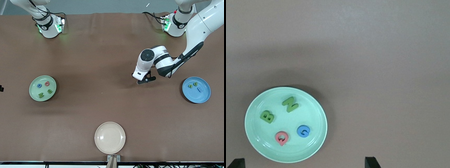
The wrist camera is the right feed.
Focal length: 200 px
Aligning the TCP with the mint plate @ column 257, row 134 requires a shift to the left.
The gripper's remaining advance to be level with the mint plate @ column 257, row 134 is 0.331 m.
